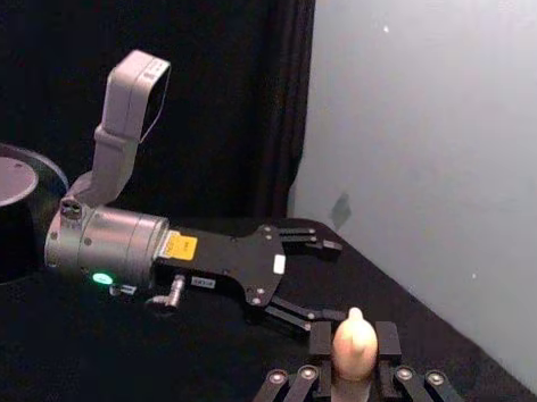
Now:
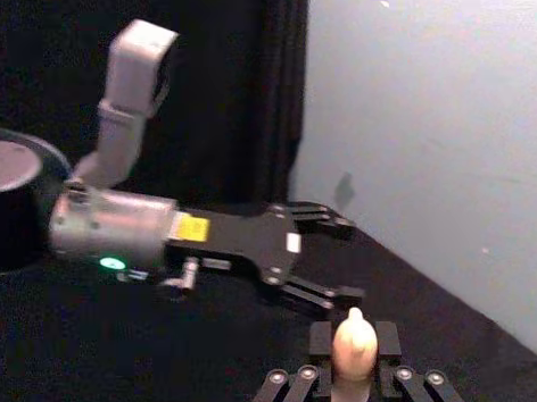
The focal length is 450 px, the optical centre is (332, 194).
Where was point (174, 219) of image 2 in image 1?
[164, 237]
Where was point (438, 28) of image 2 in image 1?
[436, 56]
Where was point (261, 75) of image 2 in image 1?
[264, 93]
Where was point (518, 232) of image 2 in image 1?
[506, 260]
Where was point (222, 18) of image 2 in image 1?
[229, 37]
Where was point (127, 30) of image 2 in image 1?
[124, 60]
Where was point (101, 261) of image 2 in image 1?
[92, 276]
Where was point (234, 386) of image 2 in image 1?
out of view
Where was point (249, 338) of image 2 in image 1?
[236, 355]
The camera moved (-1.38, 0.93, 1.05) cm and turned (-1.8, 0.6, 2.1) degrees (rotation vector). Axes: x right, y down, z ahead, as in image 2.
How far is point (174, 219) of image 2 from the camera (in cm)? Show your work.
Match in image 1: (164, 237)
Lens distortion: small
Corrected for the turn = (164, 237) rotated by (1.8, -0.6, -2.1) degrees = (161, 229)
Shift in x = 161 - 174 = -13 px
Pixels from centre = 161 - 332 = -171 px
Depth = (focal length × move right - pixels from centre × move ahead) / shift = (450 × (-1.38) - (-171) × 1.05) / (-13) = (-621 - (-179.55)) / (-13) = -441.45 / (-13) = 34.0 cm
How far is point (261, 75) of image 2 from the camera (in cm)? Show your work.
Match in image 1: (264, 93)
Lens distortion: small
Corrected for the turn = (264, 93) rotated by (1.8, -0.6, -2.1) degrees = (255, 81)
Shift in x = 255 - 261 = -6 px, too small to triangulate
Depth by eye ≈ 94.2 cm
